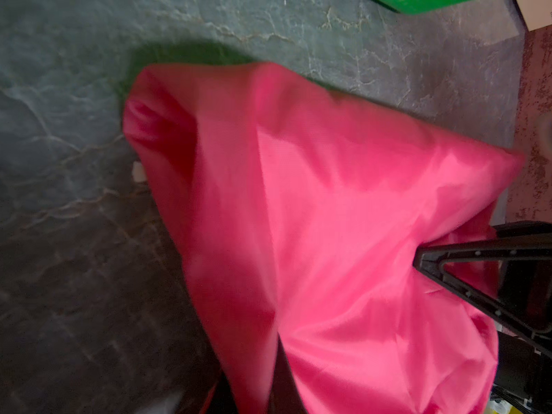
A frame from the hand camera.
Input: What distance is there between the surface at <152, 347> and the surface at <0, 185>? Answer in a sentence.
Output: I get 72 millimetres.
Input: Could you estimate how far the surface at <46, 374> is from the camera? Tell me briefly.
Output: Around 68 millimetres.
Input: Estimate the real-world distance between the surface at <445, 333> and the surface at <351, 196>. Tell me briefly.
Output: About 141 millimetres, straight-line.
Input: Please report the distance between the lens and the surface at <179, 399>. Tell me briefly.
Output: Somewhere near 99 millimetres.
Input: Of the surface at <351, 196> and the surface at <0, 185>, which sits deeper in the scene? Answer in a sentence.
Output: That would be the surface at <351, 196>.
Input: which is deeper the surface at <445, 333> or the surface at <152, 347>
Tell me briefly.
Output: The surface at <445, 333>, by depth.
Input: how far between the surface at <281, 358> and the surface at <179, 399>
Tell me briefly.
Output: Around 61 millimetres.
